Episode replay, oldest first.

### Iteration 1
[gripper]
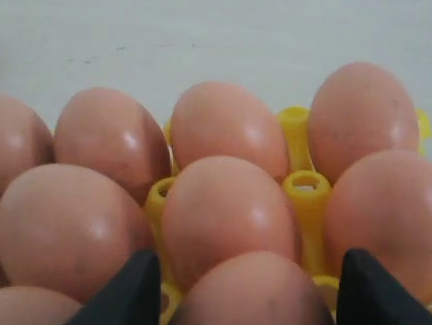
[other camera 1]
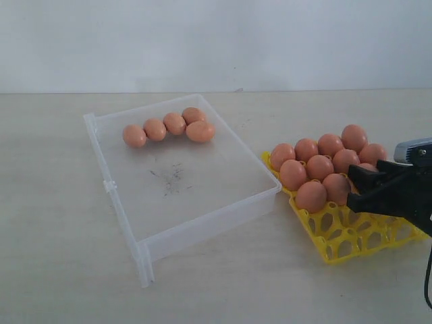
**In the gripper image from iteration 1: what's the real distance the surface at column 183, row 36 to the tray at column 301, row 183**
244 mm.

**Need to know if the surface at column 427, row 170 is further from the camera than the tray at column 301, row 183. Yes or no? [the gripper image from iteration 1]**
No.


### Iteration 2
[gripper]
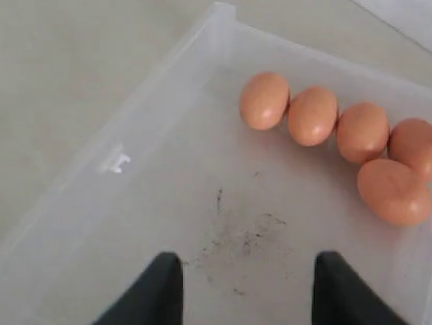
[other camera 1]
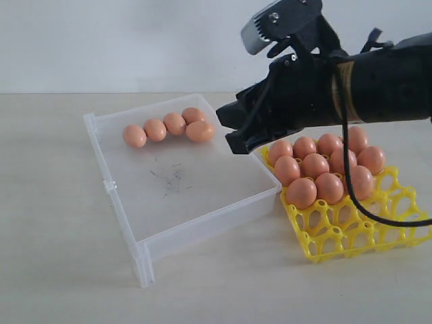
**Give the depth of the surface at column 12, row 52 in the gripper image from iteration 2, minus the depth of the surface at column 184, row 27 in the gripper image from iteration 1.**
123 mm.

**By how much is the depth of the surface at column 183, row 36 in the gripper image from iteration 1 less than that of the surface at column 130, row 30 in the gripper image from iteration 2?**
163 mm.

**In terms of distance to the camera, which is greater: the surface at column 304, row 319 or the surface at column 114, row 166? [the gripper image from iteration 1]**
The surface at column 114, row 166.

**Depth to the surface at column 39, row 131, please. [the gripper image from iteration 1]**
195 mm.

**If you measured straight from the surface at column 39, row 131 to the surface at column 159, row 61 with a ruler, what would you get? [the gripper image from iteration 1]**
172 mm.

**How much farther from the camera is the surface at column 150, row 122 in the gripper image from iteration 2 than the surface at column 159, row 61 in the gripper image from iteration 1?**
76 mm.

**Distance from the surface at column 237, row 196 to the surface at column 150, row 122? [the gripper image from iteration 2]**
97 mm.

